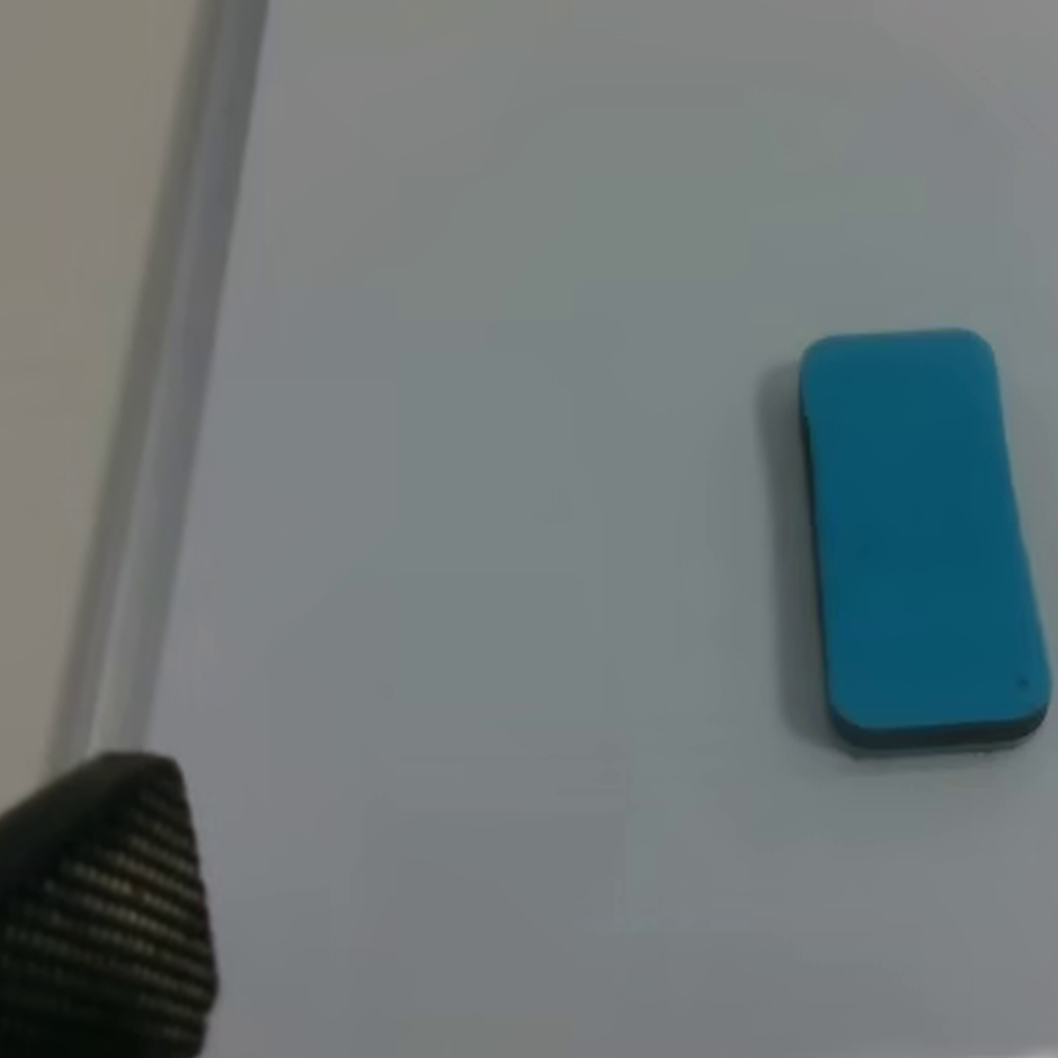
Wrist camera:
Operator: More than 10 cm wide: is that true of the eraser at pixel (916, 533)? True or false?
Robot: false
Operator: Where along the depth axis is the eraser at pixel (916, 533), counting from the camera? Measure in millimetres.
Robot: 386 mm or so.
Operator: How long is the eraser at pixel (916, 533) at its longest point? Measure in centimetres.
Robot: Best guess, 10.2 cm.
